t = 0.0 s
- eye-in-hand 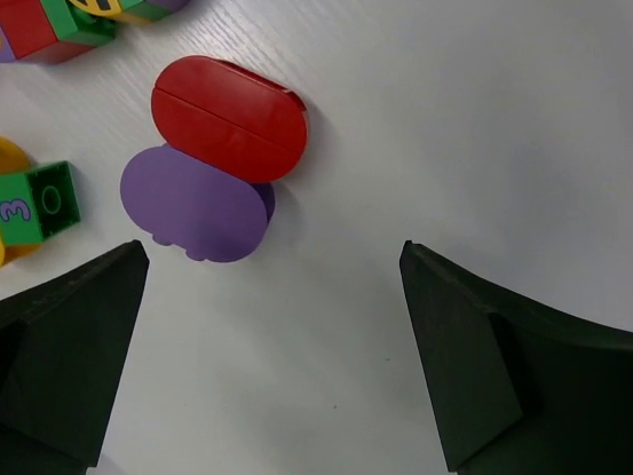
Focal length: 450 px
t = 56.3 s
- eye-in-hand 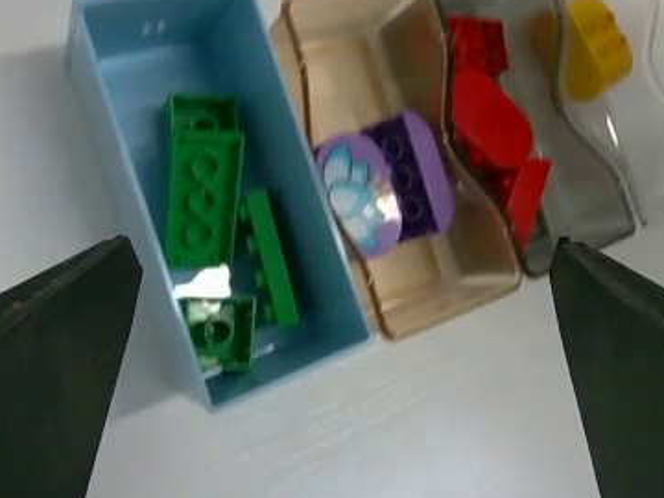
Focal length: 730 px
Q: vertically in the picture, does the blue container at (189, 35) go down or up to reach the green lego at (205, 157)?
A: Down.
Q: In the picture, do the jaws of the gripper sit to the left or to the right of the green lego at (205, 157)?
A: Right.
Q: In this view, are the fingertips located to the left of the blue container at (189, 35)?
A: No.
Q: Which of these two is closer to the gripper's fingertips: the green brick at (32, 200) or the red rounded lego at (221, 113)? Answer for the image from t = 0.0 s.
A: The red rounded lego.
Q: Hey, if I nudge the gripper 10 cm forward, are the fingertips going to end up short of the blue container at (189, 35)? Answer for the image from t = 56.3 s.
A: Yes.
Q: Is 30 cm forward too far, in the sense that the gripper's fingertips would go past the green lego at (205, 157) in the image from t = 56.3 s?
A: Yes.
